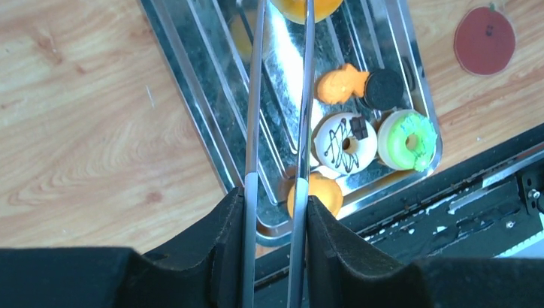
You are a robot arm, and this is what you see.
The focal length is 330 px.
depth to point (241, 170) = 35.5 centimeters.
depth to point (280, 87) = 34.9 centimeters.
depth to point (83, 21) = 30.3 centimeters.
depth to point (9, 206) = 31.7 centimeters.
